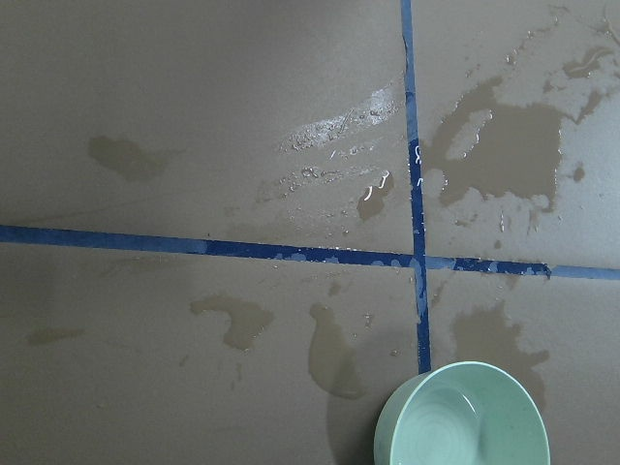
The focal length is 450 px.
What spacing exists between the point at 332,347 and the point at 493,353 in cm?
13.3

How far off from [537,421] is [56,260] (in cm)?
32.3

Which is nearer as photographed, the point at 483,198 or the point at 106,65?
the point at 106,65

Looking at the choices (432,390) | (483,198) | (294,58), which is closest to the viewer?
(432,390)

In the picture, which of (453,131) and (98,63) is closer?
(98,63)

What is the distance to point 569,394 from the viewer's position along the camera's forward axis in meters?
0.364

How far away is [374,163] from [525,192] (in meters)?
0.145

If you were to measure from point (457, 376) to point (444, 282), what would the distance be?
7.2cm

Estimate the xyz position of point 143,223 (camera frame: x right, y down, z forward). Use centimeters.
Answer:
(-10.6, -0.8, 28.6)

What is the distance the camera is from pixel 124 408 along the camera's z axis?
262 mm

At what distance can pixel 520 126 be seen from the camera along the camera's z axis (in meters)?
0.405

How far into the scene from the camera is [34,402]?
0.248 m

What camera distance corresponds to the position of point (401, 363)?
1.060 feet

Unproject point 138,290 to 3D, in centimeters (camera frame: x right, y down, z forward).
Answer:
(-10.6, 3.4, 27.7)

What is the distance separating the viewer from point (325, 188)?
331 millimetres

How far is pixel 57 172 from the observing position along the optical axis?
0.904ft

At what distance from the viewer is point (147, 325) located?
10.81 inches

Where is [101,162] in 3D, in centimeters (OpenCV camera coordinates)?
(-13.2, -4.6, 28.5)

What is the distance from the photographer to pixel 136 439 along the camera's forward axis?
261mm

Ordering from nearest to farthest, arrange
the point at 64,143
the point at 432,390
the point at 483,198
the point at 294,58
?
the point at 64,143, the point at 432,390, the point at 294,58, the point at 483,198

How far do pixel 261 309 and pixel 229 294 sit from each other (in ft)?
0.077

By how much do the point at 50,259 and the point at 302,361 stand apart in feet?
0.550

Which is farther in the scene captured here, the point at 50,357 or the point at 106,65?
the point at 106,65
